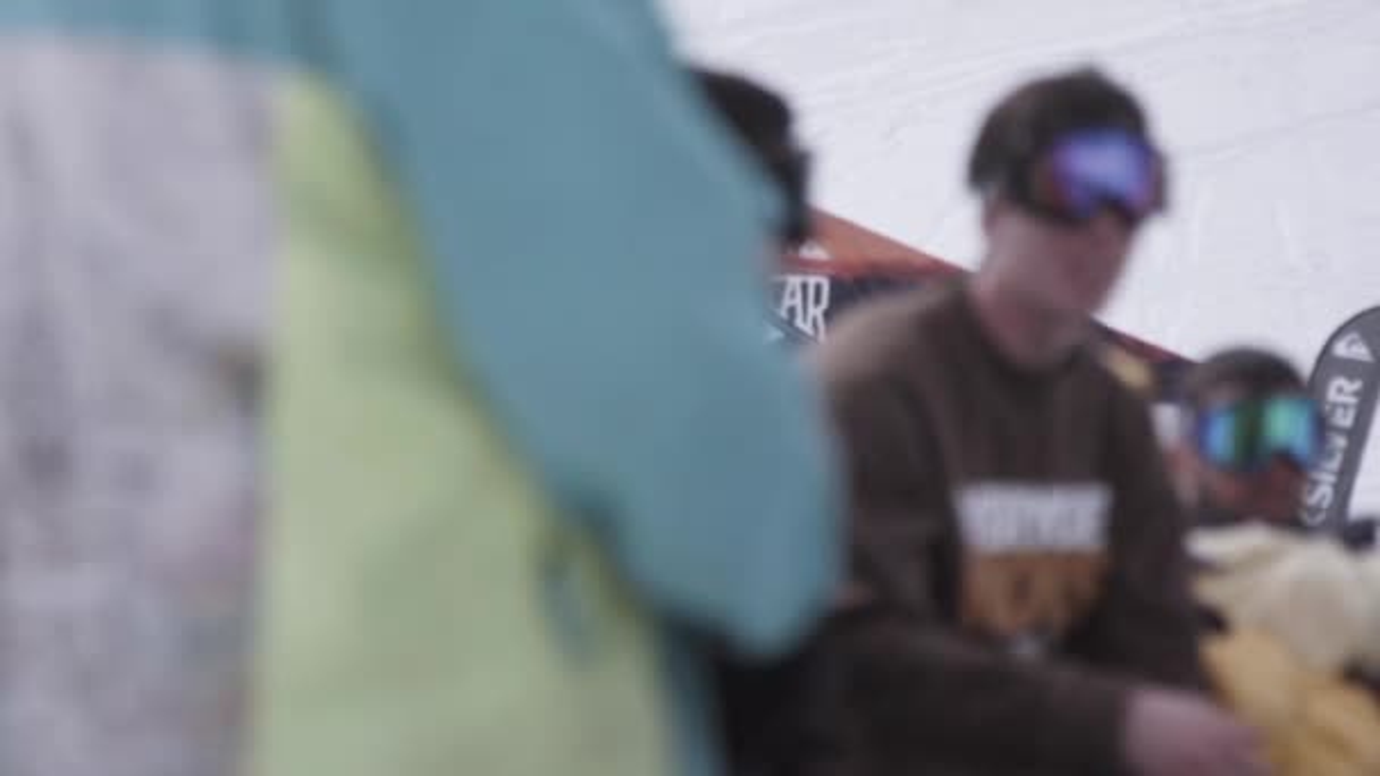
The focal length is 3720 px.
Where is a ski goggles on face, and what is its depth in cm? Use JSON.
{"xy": [1095, 178], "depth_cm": 403.8}
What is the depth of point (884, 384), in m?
3.969
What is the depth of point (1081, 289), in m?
4.080
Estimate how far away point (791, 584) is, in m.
3.071
